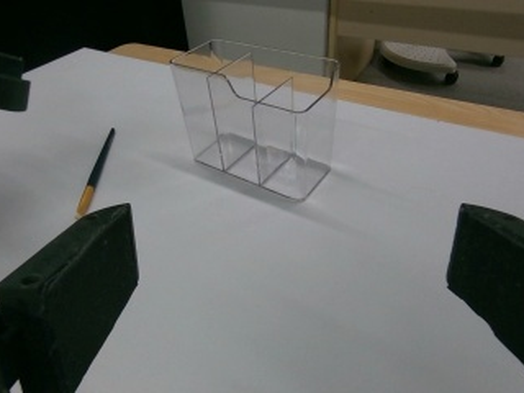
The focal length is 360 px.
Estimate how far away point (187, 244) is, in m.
0.275
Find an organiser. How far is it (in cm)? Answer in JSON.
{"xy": [282, 120], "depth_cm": 25.7}
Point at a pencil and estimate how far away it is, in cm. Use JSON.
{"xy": [95, 176], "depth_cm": 34.3}
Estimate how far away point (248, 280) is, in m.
0.246
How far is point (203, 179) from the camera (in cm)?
33.5
